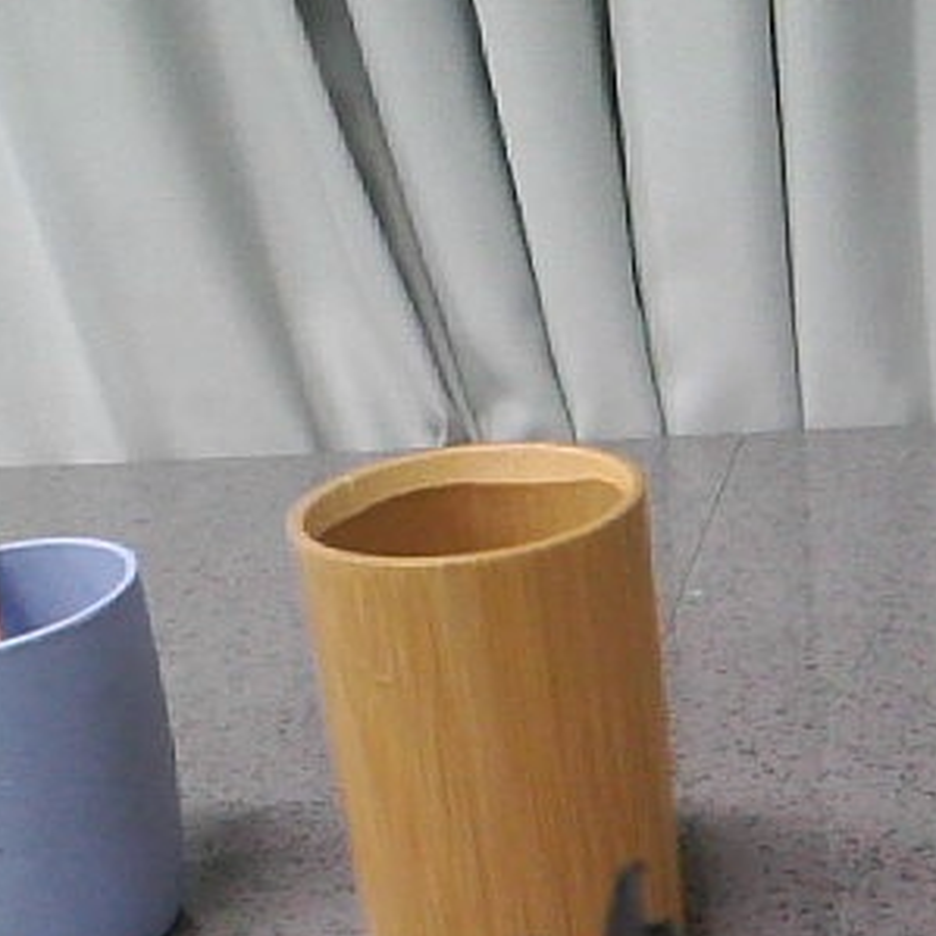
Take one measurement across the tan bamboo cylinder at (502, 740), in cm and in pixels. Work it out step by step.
Actual size ≈ 7.6 cm
Opposite edges: (338, 772), (664, 709)
Size in the image = √((664 − 338)² + (772 − 709)²) = 332 px
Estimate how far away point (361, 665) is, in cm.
33.1
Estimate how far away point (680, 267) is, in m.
0.759
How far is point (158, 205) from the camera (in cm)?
80.1
